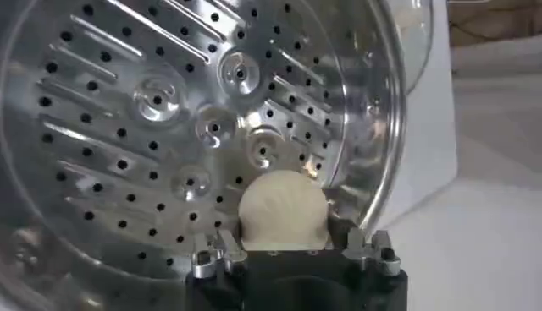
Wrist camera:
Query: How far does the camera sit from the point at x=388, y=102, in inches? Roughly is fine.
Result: ~9 inches
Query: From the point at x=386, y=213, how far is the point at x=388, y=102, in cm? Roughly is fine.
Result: ~41 centimeters
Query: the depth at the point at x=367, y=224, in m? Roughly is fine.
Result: ~0.24 meters
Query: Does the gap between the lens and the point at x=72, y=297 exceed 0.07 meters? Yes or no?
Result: Yes
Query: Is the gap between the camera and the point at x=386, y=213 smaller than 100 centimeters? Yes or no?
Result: Yes
